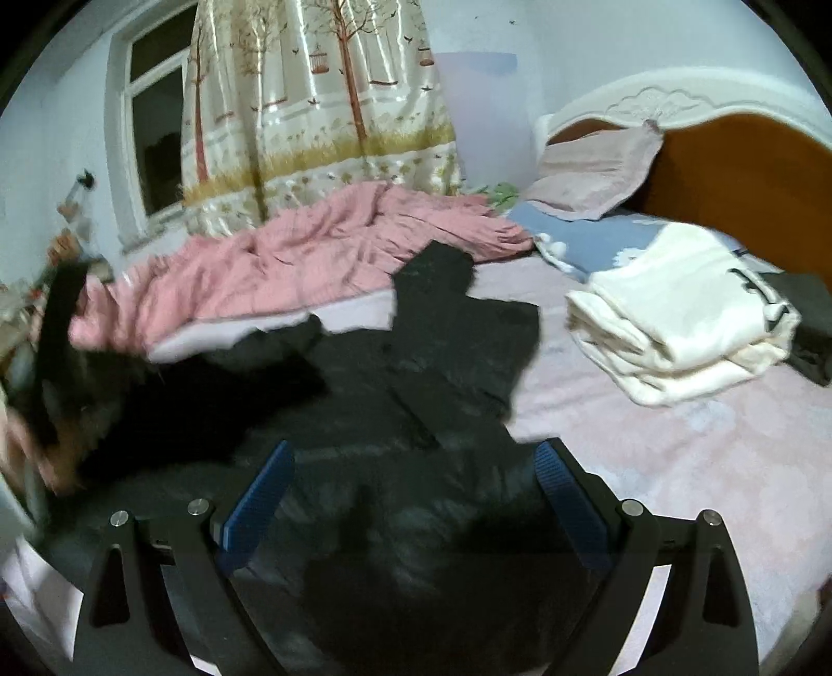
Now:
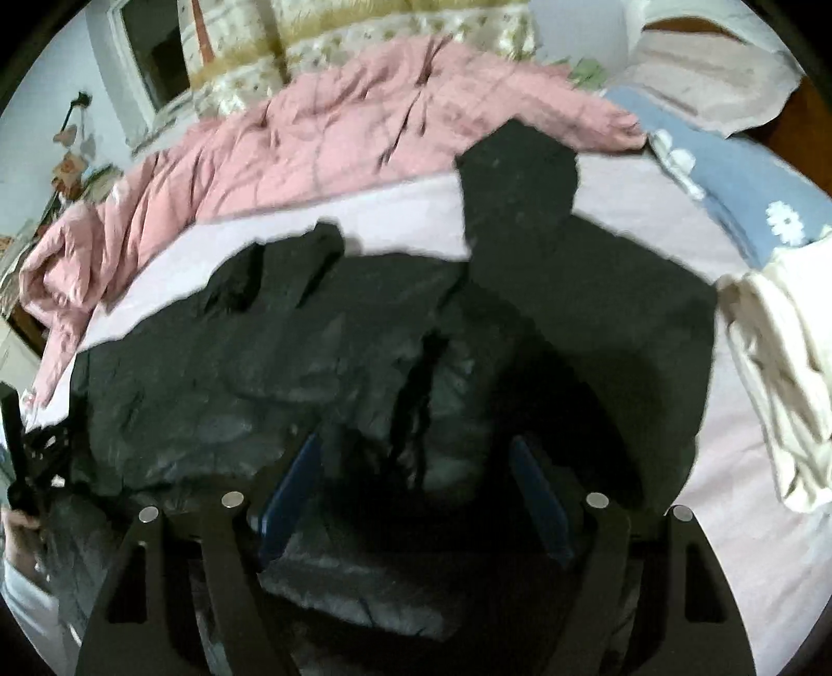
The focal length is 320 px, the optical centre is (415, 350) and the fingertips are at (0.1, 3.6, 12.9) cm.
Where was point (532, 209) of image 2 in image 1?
[436, 293]
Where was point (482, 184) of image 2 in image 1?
[406, 286]
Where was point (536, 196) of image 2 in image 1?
[439, 285]
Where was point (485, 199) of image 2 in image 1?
[408, 293]
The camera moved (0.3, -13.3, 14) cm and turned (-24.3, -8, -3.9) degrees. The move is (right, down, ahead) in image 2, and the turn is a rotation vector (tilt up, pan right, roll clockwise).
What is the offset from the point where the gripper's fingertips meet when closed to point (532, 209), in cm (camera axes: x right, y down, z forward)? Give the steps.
Match in image 1: (436, 293)
Lens distortion: too large to triangulate
Depth ≈ 23.6 cm
Right of the camera ≈ 9.8 cm
Down from the camera ≈ -11.8 cm
Offset = (right, down, depth) - fingertips = (9.8, -11.8, 23.6) - (0.1, 3.6, 12.9) = (9.7, -15.4, 10.7) cm
Between the fingers? no
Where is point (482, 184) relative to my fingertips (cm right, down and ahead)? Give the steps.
Match in image 1: (406, 286)
Lens distortion: too large to triangulate
Depth ≈ 27.6 cm
Right of the camera ≈ 6.5 cm
Down from the camera ≈ -16.1 cm
Offset = (right, down, depth) - fingertips = (6.5, -16.1, 27.6) - (0.1, 3.6, 12.9) = (6.4, -19.7, 14.7) cm
Between the fingers? no
